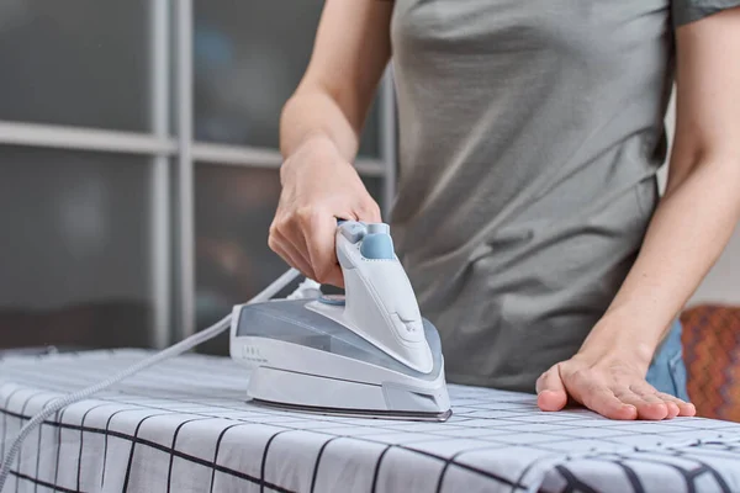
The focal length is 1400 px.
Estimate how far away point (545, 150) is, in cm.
186.8
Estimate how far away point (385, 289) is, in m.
1.543
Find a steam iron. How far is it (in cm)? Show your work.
Location: (348, 342)
Opposite edges: (230, 346), (437, 337)
Apparent size = sqrt((437 - 230)**2 + (346 - 337)**2) = 207 px
Real size ~ 23.0 cm
Distance from the camera = focal length * real size / apparent size = 1400 * 23.0 / 207 = 155.6 cm
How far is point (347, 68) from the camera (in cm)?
206.7
